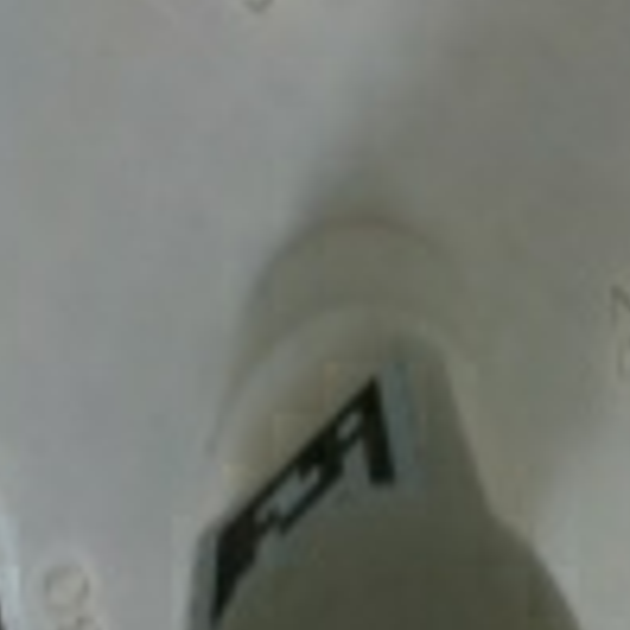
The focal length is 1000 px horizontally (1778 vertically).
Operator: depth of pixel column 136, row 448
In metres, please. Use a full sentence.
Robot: The depth of pixel column 136, row 448 is 0.147 m.
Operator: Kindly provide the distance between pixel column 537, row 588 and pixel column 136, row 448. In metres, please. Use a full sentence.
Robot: Measured in 3D, the distance from pixel column 537, row 588 to pixel column 136, row 448 is 0.081 m.
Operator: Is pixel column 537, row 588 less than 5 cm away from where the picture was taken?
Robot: No.
